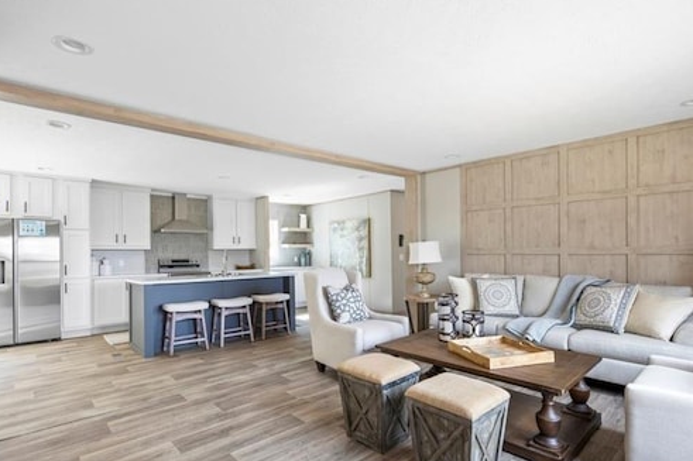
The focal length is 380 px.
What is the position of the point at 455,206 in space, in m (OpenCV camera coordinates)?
(1.46, -0.31, 5.22)

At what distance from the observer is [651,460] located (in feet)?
5.91

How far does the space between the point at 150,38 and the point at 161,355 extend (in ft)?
11.6

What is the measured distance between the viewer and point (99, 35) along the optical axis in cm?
200

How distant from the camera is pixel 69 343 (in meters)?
4.88

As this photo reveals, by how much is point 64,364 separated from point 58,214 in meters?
2.34

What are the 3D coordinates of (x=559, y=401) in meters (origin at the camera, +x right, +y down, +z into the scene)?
(1.66, 1.34, 2.93)

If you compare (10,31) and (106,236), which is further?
(106,236)

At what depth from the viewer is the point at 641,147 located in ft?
12.6

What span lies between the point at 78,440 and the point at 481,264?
444 cm

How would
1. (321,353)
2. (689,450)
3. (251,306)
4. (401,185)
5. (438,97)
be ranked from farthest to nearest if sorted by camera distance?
(401,185), (251,306), (321,353), (438,97), (689,450)

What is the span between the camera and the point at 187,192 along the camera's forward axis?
22.7ft

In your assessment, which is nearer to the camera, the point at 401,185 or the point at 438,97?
the point at 438,97

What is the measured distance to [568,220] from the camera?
14.0 feet

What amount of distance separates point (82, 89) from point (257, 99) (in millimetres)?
1190

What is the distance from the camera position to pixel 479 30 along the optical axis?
2.07m

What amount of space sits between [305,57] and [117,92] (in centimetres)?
143

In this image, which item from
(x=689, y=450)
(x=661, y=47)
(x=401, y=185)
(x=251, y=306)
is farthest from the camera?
(x=401, y=185)

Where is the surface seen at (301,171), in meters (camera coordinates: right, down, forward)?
(-0.66, -0.82, 5.39)

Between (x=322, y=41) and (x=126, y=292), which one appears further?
(x=126, y=292)

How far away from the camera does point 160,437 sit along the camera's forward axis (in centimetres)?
235

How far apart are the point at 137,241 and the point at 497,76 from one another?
19.2 ft

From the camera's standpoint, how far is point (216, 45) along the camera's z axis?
2.14 meters
